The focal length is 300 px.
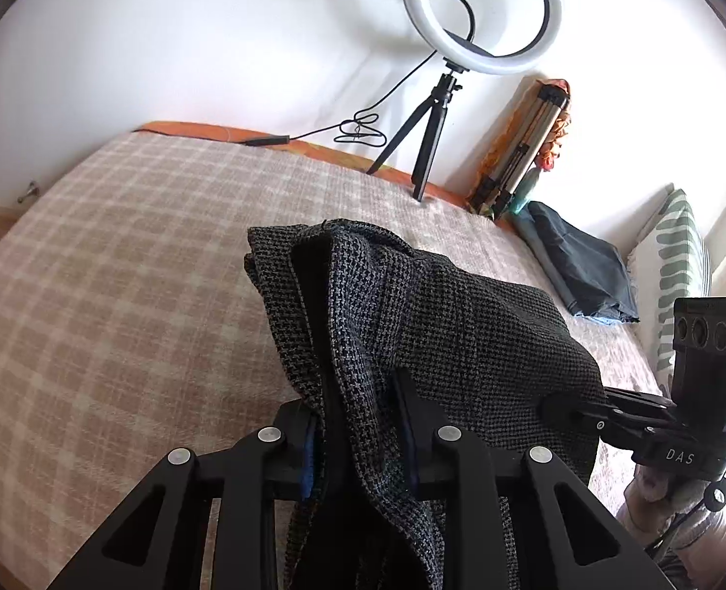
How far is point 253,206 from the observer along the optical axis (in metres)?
0.294

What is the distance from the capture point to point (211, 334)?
185 millimetres

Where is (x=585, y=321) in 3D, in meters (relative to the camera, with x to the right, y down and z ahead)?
(0.393, 0.046, 0.429)

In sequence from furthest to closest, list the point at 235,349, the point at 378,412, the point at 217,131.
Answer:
the point at 217,131 → the point at 235,349 → the point at 378,412

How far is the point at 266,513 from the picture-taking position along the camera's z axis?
0.172 feet

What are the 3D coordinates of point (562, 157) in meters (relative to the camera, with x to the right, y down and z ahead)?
(0.421, -0.289, 0.490)

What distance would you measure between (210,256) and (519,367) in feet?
0.780

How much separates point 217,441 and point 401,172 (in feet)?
1.692

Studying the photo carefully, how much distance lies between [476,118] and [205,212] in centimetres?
46.9

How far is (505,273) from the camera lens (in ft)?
1.325

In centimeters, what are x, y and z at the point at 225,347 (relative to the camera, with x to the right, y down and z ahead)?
(-9.0, 3.4, 18.4)

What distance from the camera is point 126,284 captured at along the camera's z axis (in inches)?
7.10

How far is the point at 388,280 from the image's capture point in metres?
0.119

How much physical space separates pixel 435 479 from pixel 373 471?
31mm

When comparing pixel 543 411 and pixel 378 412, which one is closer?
pixel 378 412

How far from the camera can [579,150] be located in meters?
0.472

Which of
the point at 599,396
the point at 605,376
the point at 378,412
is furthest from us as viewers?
the point at 605,376

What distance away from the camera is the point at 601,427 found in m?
0.124

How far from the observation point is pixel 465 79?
0.398 metres

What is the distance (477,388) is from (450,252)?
26.9 centimetres

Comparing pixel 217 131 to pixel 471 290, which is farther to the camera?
pixel 217 131

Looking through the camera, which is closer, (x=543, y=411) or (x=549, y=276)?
(x=543, y=411)

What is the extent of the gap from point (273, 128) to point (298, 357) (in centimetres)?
49.7
